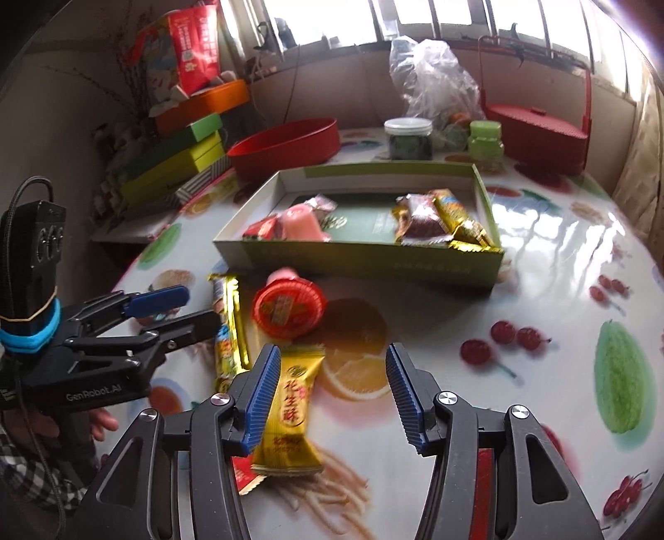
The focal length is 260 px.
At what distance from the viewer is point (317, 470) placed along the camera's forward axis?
0.357 ft

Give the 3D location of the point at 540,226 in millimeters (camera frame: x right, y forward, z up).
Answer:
(218, 195, 59)

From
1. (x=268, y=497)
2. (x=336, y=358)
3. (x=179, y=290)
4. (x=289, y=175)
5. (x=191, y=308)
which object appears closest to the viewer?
(x=268, y=497)

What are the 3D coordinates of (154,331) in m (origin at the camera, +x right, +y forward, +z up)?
(-0.099, 0.116, -0.027)

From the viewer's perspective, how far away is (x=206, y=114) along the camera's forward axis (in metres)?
0.49

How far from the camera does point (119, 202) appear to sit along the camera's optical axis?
0.61 metres

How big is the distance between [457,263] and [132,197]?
745 mm

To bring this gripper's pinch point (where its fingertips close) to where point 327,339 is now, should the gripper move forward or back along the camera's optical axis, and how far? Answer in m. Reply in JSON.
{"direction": "forward", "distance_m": 0.042}

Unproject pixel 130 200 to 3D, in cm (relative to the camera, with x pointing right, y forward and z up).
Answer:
(-55.1, 51.3, 22.6)

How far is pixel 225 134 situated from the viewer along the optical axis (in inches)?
22.54

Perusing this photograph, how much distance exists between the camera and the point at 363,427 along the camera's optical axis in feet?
0.41

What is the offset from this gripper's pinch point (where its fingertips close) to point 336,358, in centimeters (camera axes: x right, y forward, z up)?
(0.3, 3.1, -1.2)

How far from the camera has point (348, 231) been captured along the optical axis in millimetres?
244

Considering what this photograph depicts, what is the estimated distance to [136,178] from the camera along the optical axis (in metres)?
0.47

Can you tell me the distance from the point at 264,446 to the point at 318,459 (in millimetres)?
29

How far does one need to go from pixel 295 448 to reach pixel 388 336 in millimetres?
91

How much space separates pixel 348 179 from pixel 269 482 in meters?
0.31

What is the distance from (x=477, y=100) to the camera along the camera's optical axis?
29.4 centimetres

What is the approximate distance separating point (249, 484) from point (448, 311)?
0.17m

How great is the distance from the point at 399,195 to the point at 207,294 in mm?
230

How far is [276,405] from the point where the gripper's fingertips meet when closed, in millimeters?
43

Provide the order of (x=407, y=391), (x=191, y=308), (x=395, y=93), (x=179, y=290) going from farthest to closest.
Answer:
(x=395, y=93), (x=191, y=308), (x=179, y=290), (x=407, y=391)

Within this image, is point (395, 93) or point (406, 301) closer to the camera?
point (406, 301)

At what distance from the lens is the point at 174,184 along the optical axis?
48.7 cm

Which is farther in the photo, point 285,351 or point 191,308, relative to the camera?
point 191,308

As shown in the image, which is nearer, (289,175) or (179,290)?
(179,290)

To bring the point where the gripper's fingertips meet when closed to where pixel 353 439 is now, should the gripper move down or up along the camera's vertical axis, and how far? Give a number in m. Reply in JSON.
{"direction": "down", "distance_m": 0.050}
